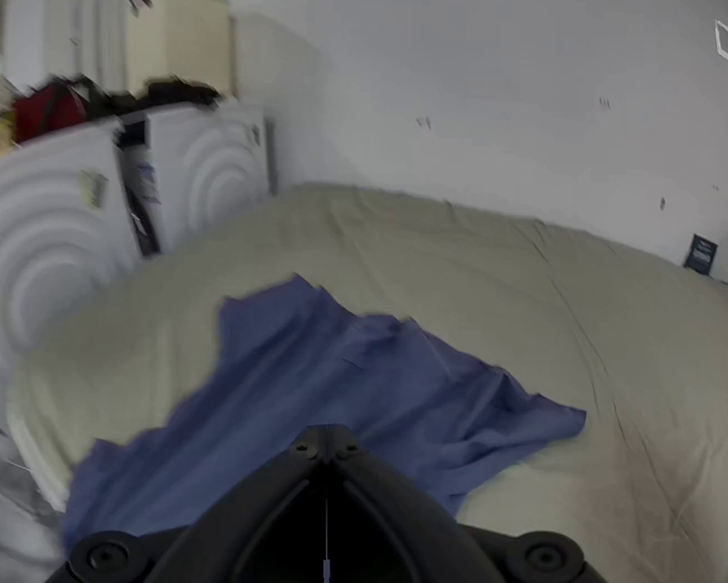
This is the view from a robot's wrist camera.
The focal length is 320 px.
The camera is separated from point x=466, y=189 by 109.0cm.
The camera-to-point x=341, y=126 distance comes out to 110.1cm.
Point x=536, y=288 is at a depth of 54.0cm.
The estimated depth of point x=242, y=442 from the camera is 25.5cm.
